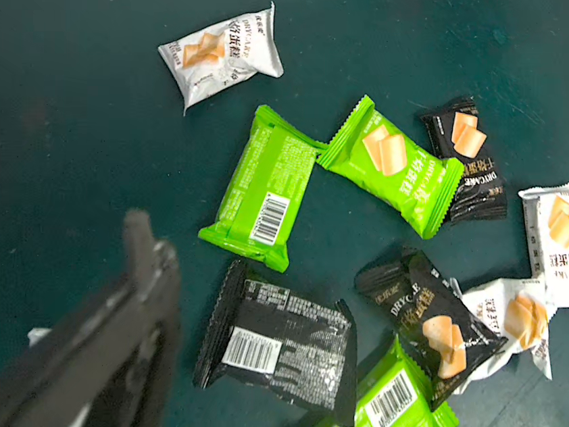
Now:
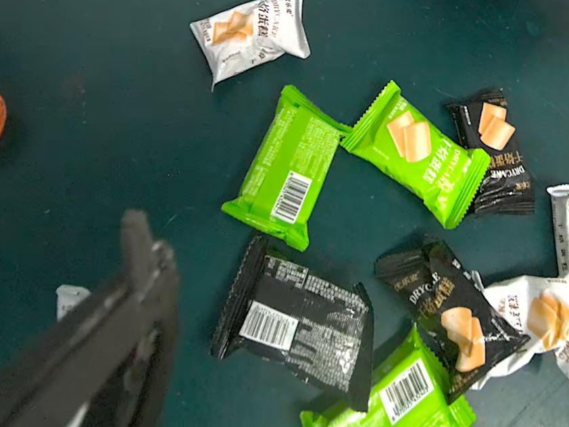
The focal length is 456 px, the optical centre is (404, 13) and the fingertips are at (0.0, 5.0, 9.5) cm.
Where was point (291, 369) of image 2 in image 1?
[276, 392]
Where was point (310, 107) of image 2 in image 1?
[285, 126]
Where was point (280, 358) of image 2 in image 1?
[264, 382]
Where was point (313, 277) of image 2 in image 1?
[295, 298]
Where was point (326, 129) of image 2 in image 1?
[302, 147]
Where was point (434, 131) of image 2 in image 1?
[409, 143]
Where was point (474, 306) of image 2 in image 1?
[454, 313]
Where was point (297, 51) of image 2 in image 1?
[269, 70]
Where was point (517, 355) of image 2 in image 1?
[496, 357]
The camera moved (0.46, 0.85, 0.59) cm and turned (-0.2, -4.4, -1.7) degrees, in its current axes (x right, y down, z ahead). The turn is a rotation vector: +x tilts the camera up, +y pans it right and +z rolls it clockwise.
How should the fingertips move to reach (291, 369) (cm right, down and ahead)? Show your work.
Same point in image 1: (276, 392)
Lens distortion: small
Corrected for the turn = (276, 392) rotated by (0.2, 4.4, 1.7) degrees = (303, 379)
Parallax in x = 303 - 291 = 12 px
Pixels from centre = 303 - 404 = -101 px
Depth = (focal length * move right - pixels from centre * move ahead) / parallax = (456 * 0.46 - (-101) * 0.59) / 12 = (209.76 - (-59.59)) / 12 = 269.35 / 12 = 22.4 cm
Right of the camera ~ -5.6 cm
Down from the camera ~ 16.4 cm
Offset = (right, down, depth) - fingertips = (-5.6, 16.4, 22.4) - (0.0, 5.0, 9.5) = (-5.6, 11.4, 12.9) cm
Between the fingers? no
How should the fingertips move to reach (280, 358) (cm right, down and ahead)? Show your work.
Same point in image 1: (264, 382)
Lens distortion: small, but non-square pixels can throw off triangulation
Estimated depth ~ 22.9 cm
Right of the camera ~ -6.2 cm
Down from the camera ~ 16.3 cm
Offset = (right, down, depth) - fingertips = (-6.2, 16.3, 22.9) - (0.0, 5.0, 9.5) = (-6.2, 11.3, 13.4) cm
Between the fingers? no
